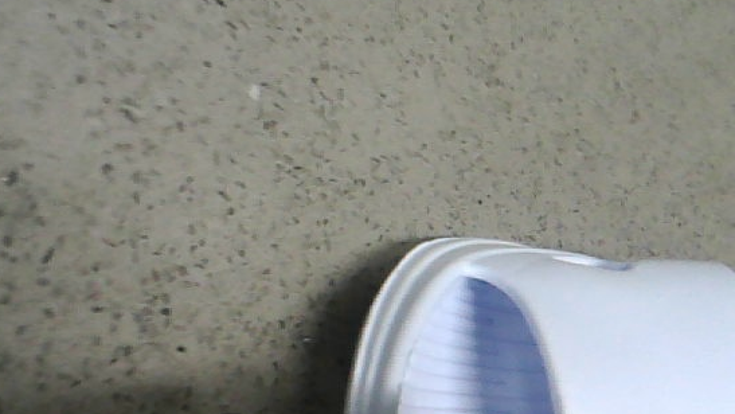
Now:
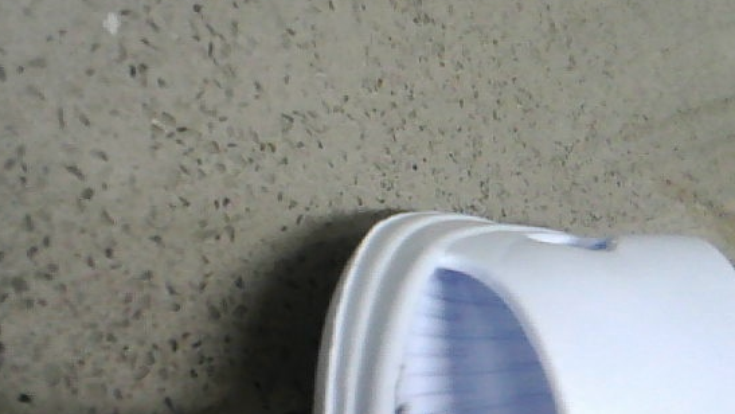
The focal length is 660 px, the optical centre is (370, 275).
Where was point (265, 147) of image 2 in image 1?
[357, 182]
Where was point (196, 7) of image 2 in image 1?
[314, 79]
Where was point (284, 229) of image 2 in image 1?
[368, 244]
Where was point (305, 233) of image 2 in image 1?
[385, 249]
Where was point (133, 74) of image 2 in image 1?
[266, 128]
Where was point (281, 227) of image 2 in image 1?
[366, 243]
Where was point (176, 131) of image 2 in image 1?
[293, 168]
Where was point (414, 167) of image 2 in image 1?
[479, 201]
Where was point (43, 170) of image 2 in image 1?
[203, 193]
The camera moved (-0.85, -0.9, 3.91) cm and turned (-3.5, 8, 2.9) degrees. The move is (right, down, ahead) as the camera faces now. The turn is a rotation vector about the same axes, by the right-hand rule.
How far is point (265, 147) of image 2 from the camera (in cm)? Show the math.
Match in image 1: (357, 182)
Lens distortion: small
Corrected for the turn = (357, 182) rotated by (3.5, -8, -2.9) degrees = (257, 142)
Disparity in x = 257 - 265 = -8 px, too small to triangulate
Depth by eye: about 14.7 cm
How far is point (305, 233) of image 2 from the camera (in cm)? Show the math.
Match in image 1: (385, 249)
Lens distortion: small
Corrected for the turn = (385, 249) rotated by (3.5, -8, -2.9) degrees = (290, 210)
Disparity in y = 210 - 233 = -23 px
Pixels from centre = 210 - 275 = -65 px
Depth = (focal length * move down - pixels from centre * move ahead) / disparity = (660 * (-0.9) - (-65) * 3.91) / (-23) = (-594 - (-254.15)) / (-23) = -339.85 / (-23) = 14.8 cm
